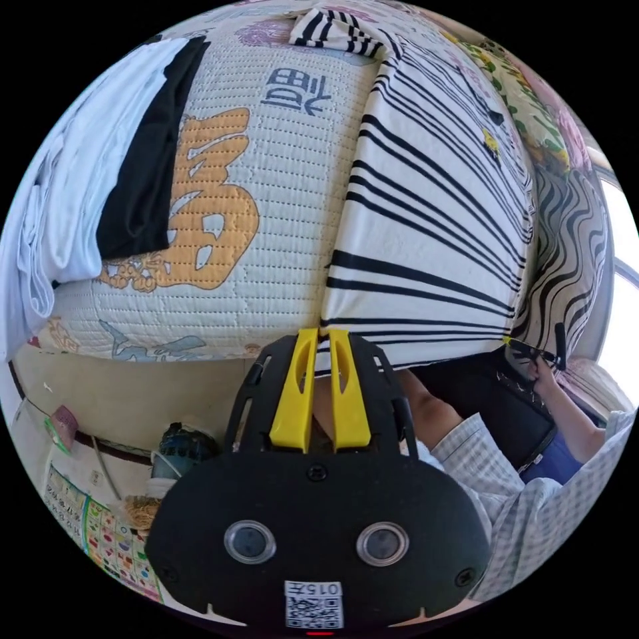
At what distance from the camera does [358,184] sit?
13.4 centimetres

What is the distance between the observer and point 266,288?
0.149 metres

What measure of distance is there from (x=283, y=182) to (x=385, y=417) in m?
0.171

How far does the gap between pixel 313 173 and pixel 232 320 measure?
142 millimetres

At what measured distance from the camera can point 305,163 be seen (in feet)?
0.396

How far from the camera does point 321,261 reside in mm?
156

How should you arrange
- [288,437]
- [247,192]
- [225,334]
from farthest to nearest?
[225,334]
[247,192]
[288,437]

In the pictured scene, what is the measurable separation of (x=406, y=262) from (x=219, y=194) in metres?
0.188

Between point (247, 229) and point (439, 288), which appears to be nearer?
point (247, 229)

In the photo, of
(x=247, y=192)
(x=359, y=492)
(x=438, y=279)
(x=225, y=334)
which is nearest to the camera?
(x=359, y=492)

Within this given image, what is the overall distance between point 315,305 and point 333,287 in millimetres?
23

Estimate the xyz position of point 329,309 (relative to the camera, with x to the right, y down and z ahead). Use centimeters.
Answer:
(0.6, -1.6, 16.9)

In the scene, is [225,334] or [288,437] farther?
[225,334]

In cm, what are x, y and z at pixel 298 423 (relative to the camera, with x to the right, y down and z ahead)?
(-0.9, 3.8, 6.7)

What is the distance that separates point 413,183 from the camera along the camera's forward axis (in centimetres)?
15.1

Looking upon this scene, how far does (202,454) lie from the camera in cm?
55.6

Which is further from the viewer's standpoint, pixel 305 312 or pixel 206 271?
pixel 305 312

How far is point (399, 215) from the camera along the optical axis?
16.1 centimetres

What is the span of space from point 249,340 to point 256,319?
2.3cm

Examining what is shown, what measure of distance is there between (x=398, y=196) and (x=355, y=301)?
4.70 inches

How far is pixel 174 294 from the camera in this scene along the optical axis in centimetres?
12.1

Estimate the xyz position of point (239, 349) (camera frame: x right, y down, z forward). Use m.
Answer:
(-0.079, 0.021, 0.166)

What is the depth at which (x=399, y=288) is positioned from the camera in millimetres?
194
